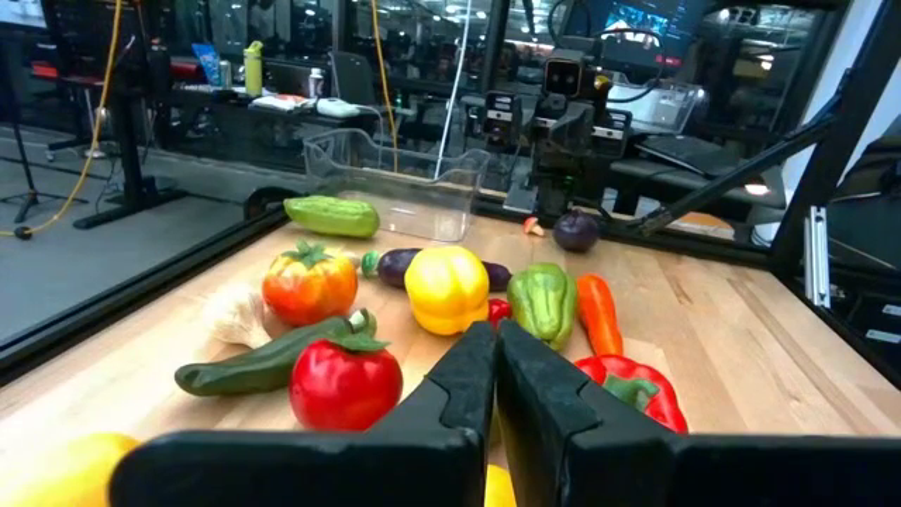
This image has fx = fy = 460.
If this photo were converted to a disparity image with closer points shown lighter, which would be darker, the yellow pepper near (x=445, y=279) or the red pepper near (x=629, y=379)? the yellow pepper
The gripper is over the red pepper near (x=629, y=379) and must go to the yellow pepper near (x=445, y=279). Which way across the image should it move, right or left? left
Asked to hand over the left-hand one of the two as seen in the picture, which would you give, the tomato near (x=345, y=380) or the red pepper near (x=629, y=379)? the tomato
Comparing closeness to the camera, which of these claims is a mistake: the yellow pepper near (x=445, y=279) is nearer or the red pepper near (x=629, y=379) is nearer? the yellow pepper is nearer
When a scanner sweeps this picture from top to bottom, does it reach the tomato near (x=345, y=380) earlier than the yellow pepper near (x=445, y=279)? no
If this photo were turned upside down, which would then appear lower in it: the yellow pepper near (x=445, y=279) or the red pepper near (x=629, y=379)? the yellow pepper
